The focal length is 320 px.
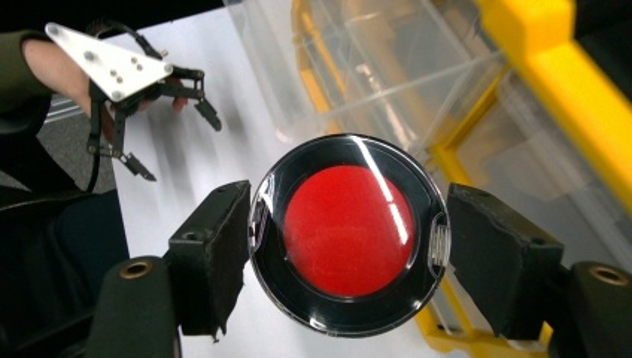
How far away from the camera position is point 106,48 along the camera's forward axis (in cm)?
28.3

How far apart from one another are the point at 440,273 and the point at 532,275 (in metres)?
0.020

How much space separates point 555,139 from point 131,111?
1.214ft

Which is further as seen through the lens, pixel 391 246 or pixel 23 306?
pixel 23 306

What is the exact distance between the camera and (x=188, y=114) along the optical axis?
0.456 meters

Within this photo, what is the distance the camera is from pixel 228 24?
1.700ft

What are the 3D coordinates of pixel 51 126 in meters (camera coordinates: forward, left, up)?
(1.226, 1.006, 0.206)

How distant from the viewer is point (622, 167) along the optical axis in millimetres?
96

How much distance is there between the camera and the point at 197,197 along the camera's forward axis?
412 millimetres

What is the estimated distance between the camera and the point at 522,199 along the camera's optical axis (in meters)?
0.153

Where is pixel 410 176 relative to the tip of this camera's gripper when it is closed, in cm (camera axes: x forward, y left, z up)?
(-2.6, -1.6, 0.9)

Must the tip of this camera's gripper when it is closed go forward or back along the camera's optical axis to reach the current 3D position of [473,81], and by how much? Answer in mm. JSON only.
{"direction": "forward", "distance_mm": 25}

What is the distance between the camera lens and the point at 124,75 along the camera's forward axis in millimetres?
294

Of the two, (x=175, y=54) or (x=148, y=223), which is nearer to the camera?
(x=148, y=223)

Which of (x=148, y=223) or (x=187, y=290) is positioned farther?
(x=148, y=223)

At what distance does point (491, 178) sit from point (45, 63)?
1.398 feet

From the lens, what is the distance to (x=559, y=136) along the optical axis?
4.53 inches

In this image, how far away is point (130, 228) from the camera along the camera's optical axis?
15.60 inches

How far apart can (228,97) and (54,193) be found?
0.367 meters

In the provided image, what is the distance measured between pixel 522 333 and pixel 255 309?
0.335 m

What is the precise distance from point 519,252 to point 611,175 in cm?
6.3

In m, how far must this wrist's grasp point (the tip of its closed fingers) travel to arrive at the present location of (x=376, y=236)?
0.031

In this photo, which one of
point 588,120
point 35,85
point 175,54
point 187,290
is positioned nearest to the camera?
point 187,290

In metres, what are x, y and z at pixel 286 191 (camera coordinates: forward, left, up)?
(0.085, 0.007, -0.003)

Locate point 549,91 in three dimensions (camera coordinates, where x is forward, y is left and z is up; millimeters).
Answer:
(110, -81, 30)

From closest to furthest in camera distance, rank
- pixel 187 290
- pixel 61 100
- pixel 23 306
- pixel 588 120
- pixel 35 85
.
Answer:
1. pixel 187 290
2. pixel 588 120
3. pixel 35 85
4. pixel 23 306
5. pixel 61 100

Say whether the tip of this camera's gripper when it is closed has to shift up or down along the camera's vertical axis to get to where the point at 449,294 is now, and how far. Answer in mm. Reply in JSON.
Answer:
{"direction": "down", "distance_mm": 85}
